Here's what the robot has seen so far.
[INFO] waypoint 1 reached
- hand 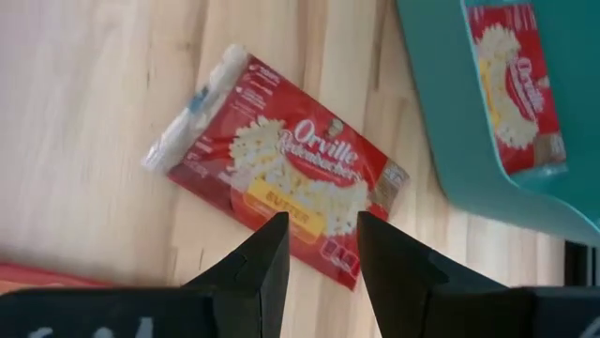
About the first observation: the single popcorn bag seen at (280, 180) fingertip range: 109 mm
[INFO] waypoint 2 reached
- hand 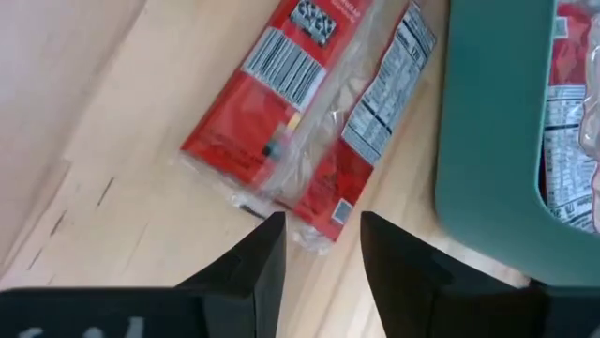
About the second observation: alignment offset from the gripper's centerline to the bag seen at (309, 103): 5 mm left; 32 mm up
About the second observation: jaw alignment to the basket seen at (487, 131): 101 mm right; 15 mm up
